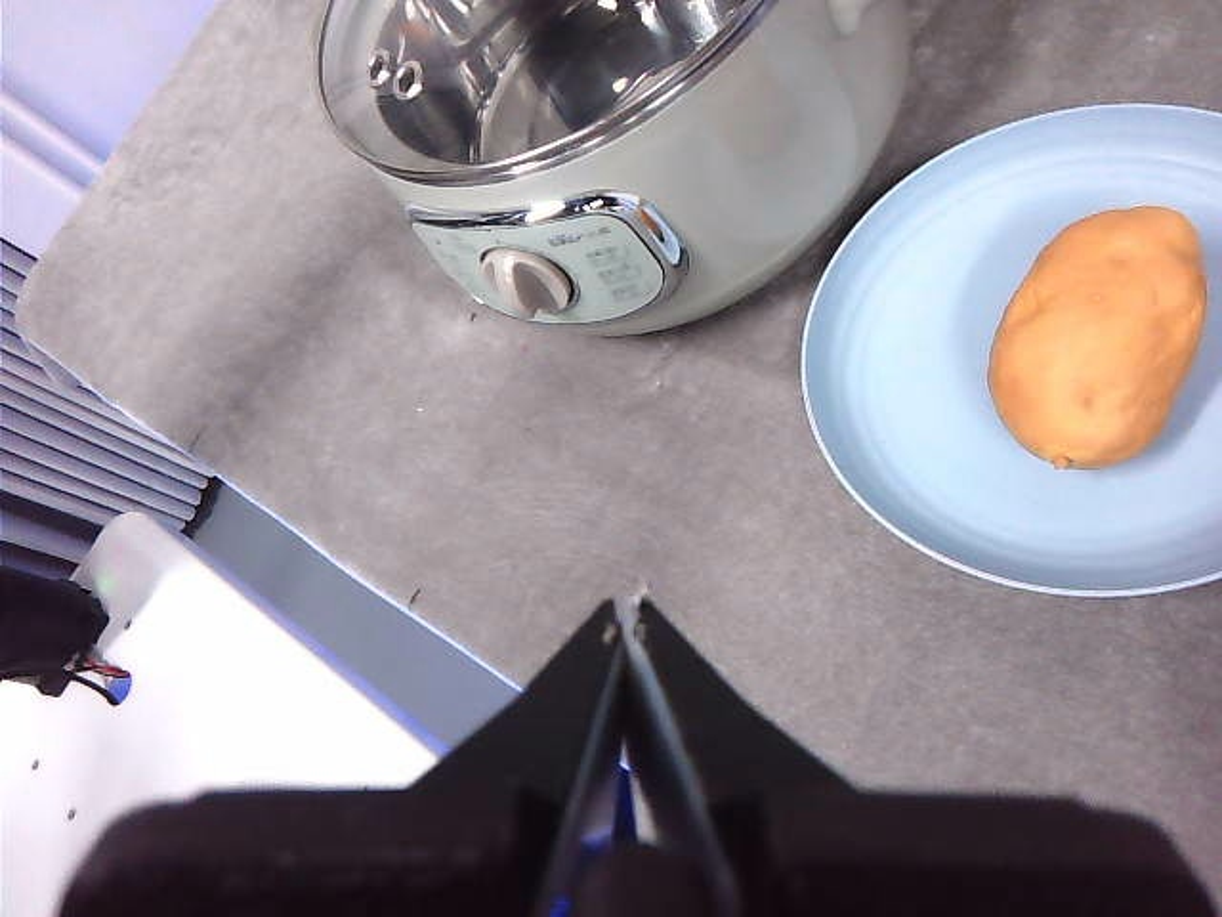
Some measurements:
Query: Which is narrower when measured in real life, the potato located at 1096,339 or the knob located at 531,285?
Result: knob
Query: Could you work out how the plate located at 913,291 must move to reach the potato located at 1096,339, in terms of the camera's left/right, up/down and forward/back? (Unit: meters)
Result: right by 0.028, down by 0.033, back by 0.091
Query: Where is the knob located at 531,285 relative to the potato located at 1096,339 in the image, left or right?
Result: left
